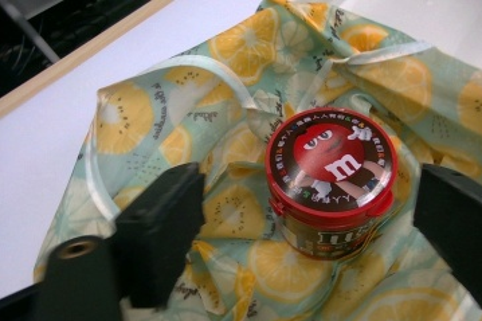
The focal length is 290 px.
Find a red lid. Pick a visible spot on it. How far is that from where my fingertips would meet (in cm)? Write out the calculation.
Where the fingertips would meet: pixel (308, 180), depth ≈ 11.4 cm
Red lid: pixel (332, 164), depth ≈ 13.8 cm
Forward = object depth - fingertip depth = 13.8 - 11.4 = 2.4 cm
Right of the fingertips ≈ 1.4 cm
Down from the fingertips ≈ -0.6 cm
Straight-line distance = √(forward² + right² + down²) = √(2.4² + 1.4² + (-0.6)²) = 2.8 cm
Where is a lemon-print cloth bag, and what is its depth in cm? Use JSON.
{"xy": [305, 57], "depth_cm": 21.2}
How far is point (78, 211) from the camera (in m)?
0.132
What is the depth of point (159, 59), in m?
0.316
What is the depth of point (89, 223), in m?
0.132
